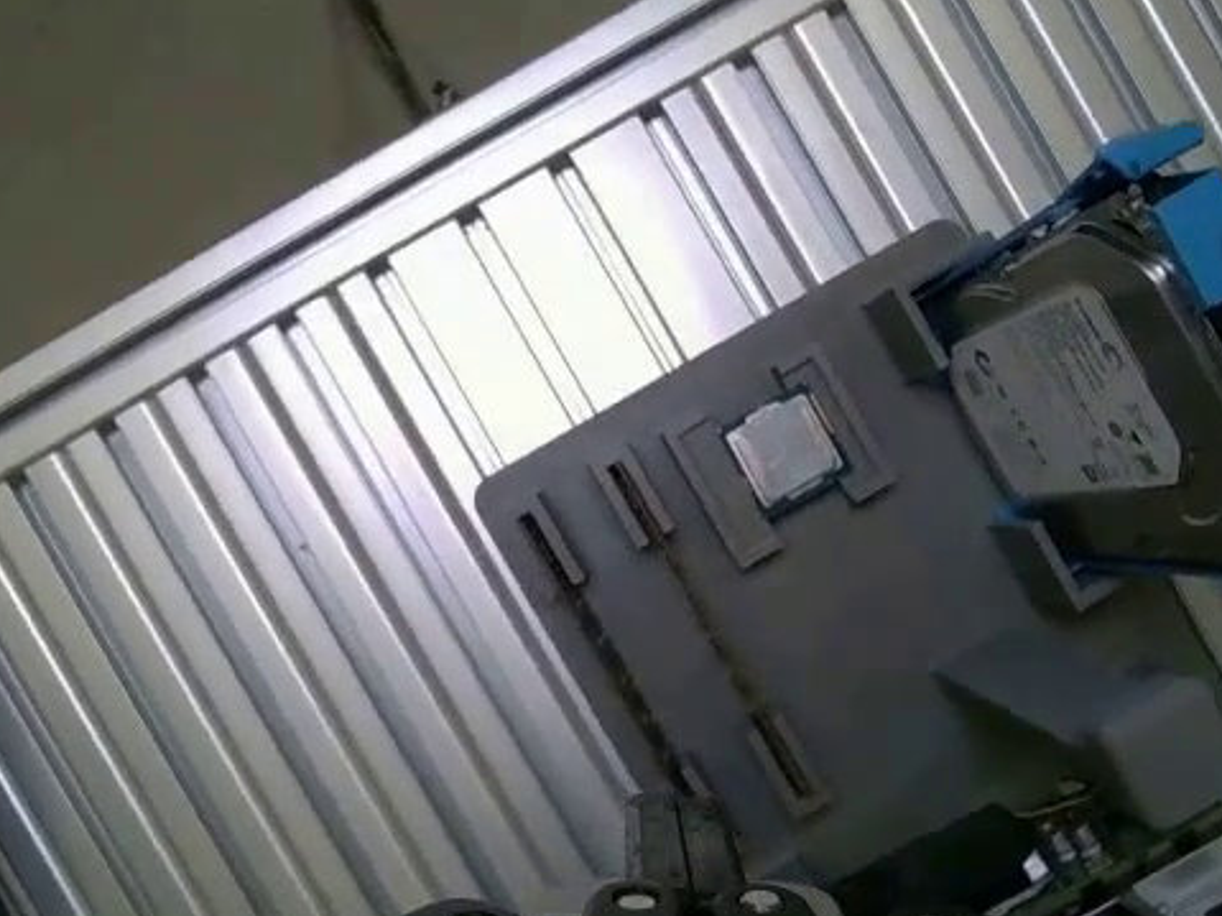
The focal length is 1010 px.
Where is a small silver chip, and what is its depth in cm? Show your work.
Location: (781, 442)
Endpoints: (763, 409), (809, 491)
Size in the image = √((809 − 763)² + (491 − 409)²) = 94 px
Actual size ≈ 3.4 cm
Depth = focal length × actual size ÷ size in the image = 1010 × 3.4 ÷ 94 = 36.5 cm
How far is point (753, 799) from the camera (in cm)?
37.2
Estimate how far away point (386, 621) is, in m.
0.38
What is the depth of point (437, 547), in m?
0.38
